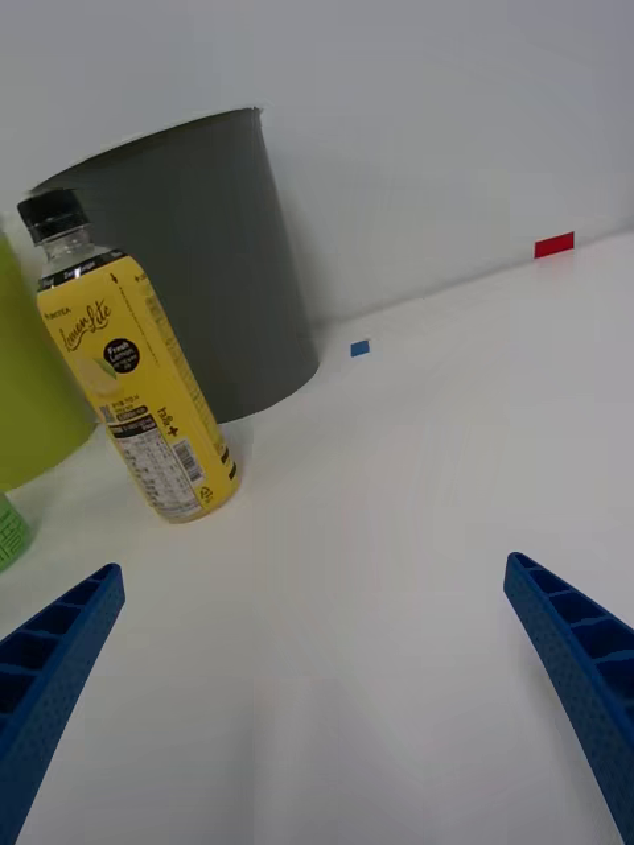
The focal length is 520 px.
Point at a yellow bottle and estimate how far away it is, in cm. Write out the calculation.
Location: (139, 383)
Opposite edges: (45, 199), (203, 515)
Apparent size = √((203 - 45)² + (515 - 199)²) = 353 px
True size ≈ 20.2 cm
Depth = focal length · true size / apparent size = 520 · 20.2 / 353 = 29.8 cm
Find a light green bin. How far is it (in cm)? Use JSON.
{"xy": [27, 383], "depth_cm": 49.2}
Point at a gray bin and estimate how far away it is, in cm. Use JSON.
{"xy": [198, 264], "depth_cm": 39.9}
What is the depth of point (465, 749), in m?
0.165
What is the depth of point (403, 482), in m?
0.301
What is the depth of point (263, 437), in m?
0.414
